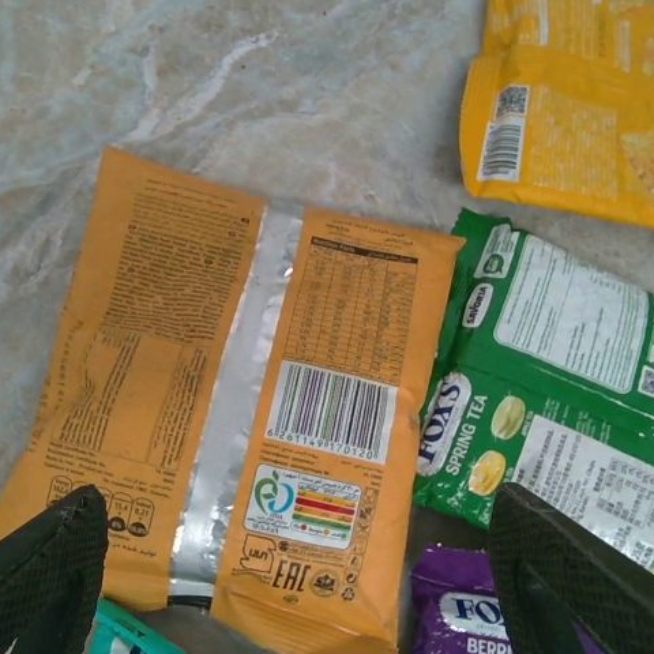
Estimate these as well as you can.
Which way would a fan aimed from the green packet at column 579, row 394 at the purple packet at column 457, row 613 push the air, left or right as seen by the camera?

left

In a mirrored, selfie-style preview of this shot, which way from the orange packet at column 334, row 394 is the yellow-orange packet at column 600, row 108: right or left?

left

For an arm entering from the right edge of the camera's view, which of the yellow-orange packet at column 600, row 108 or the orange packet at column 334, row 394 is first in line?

the yellow-orange packet

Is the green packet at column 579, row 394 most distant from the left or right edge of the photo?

left

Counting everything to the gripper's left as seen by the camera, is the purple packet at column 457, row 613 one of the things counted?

no

